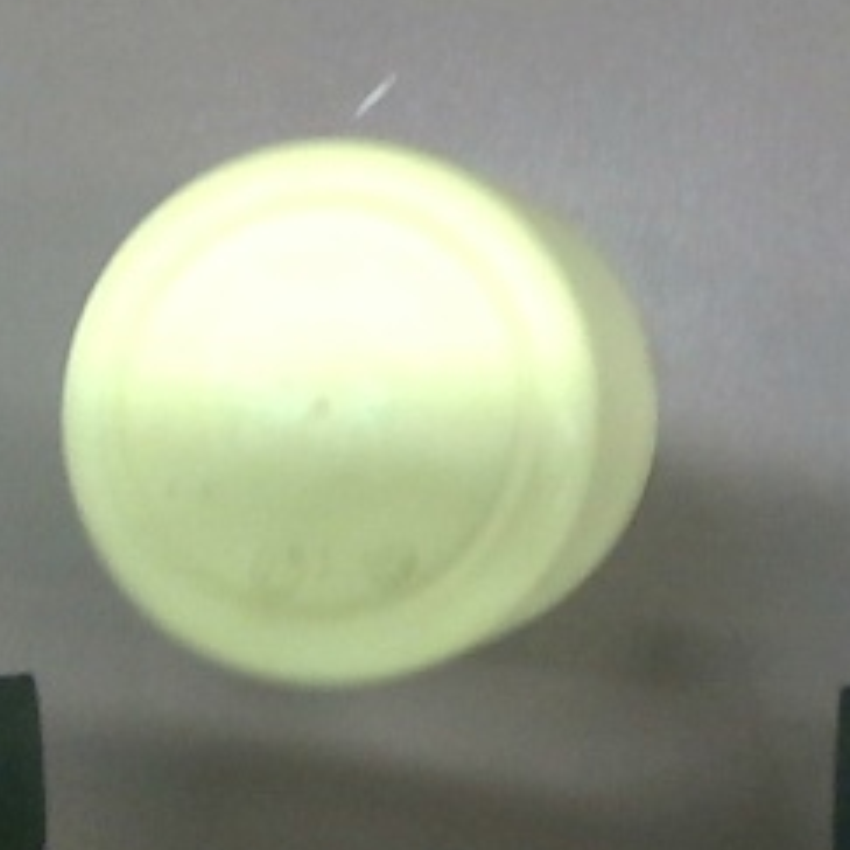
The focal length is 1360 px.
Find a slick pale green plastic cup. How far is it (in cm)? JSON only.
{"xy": [365, 383], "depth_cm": 13.3}
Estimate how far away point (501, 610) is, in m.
0.134
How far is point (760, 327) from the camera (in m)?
0.219
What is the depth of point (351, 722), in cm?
21.3
